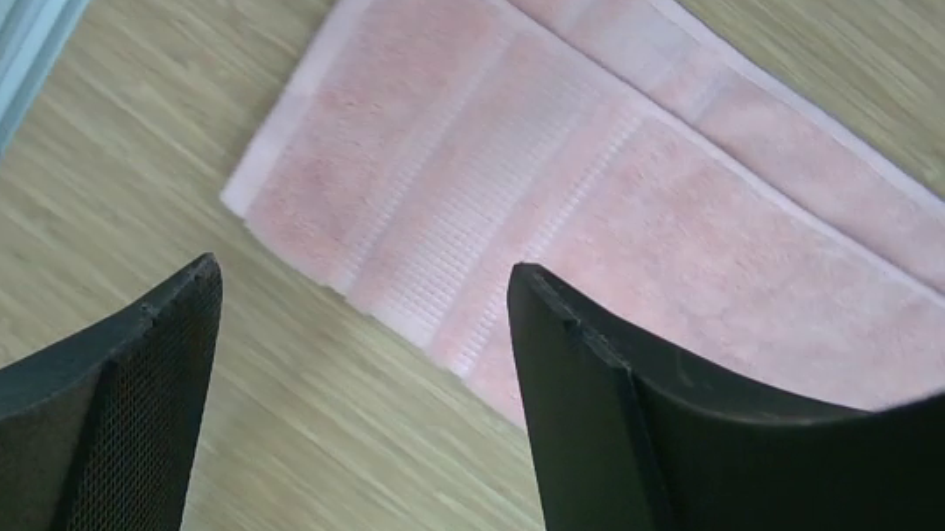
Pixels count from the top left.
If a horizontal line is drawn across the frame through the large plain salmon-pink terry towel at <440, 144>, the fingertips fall below it.
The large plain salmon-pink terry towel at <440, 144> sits 30.7 centimeters from the camera.
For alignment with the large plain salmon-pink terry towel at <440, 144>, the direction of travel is right.
